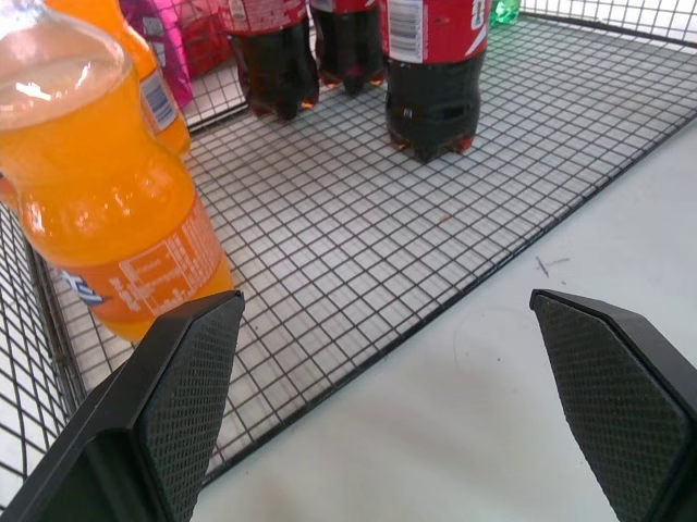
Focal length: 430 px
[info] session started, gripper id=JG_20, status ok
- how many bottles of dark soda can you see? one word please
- three
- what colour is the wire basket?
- the wire basket is black.
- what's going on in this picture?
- a gripper with two open black jaws is over a pale surface, next to a black wire mesh basket holding bottles of orange drink and dark soda.
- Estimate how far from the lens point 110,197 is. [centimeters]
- about 15 centimeters
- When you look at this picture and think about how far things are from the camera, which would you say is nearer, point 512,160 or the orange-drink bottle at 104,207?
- the orange-drink bottle at 104,207
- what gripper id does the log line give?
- the gripper id is JG_20.
